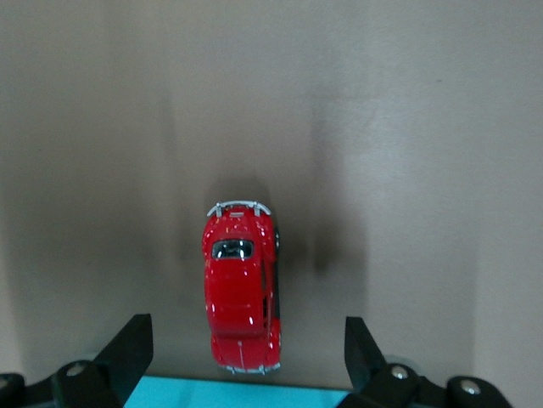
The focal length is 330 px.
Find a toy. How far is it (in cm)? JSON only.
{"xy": [240, 240], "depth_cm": 18.7}
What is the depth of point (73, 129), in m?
0.22
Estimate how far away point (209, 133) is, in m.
0.21
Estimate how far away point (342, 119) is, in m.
0.20
